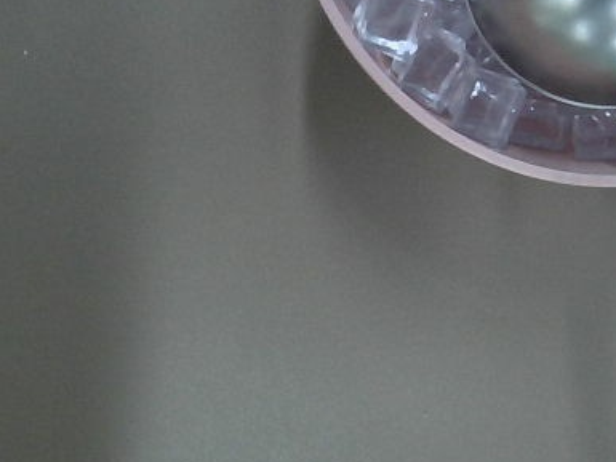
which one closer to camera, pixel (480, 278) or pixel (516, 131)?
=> pixel (516, 131)
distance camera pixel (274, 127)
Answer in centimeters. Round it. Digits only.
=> 31
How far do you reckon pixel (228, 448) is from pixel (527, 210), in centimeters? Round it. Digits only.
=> 17
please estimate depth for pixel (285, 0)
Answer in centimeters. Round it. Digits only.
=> 31
